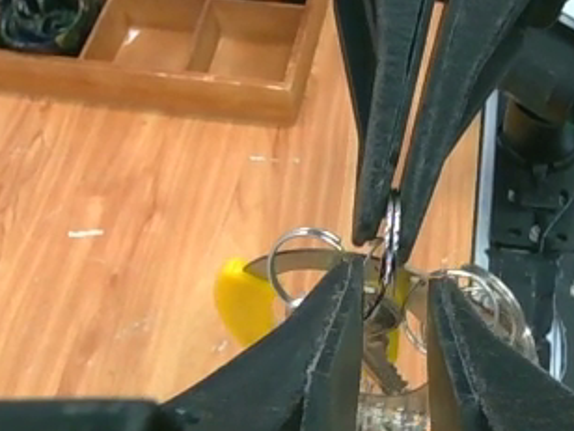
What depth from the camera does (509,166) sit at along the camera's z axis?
1.844ft

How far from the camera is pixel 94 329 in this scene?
54.5cm

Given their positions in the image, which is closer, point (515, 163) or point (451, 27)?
point (451, 27)

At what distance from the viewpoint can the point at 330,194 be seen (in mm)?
580

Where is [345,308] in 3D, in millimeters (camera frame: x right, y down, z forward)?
(10, 16, 126)

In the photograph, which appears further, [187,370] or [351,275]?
[187,370]

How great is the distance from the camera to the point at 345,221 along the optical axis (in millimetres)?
566

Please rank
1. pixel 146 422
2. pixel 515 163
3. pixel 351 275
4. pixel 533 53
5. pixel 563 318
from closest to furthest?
pixel 146 422 < pixel 351 275 < pixel 533 53 < pixel 563 318 < pixel 515 163

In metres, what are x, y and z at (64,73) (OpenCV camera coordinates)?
(-0.180, -0.117, 0.623)

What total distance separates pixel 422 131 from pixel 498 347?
60 mm

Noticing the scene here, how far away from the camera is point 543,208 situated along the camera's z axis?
54.1 centimetres

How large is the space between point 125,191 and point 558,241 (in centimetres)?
34.0

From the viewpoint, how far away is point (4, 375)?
1.759 ft

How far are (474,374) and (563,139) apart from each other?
0.480 m

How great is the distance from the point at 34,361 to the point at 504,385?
50.3 centimetres

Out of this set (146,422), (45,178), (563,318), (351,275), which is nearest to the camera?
(146,422)

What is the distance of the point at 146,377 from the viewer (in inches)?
20.58

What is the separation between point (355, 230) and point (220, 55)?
52.7 cm

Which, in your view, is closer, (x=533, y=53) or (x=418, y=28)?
(x=418, y=28)

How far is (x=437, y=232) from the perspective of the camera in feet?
1.814

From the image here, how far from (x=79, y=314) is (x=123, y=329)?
0.036 meters

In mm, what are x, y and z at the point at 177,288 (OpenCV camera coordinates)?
(-78, 53, 554)

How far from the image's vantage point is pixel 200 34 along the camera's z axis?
628 millimetres
